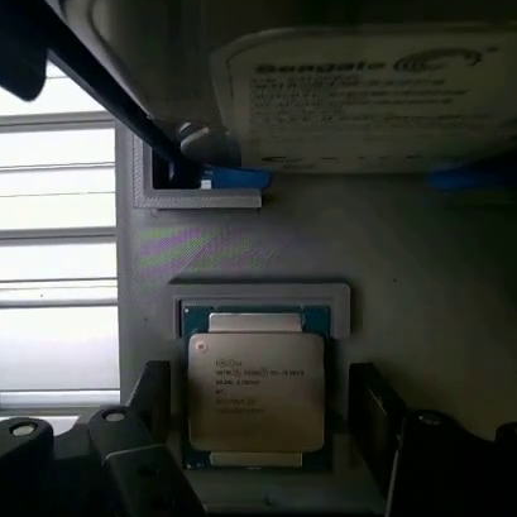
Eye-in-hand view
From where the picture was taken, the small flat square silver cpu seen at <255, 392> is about 15.1cm away.
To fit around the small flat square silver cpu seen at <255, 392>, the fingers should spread 4.2cm.
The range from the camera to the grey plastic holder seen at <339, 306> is 15.2cm.
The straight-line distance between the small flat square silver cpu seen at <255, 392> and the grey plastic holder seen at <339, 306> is 3.6cm.
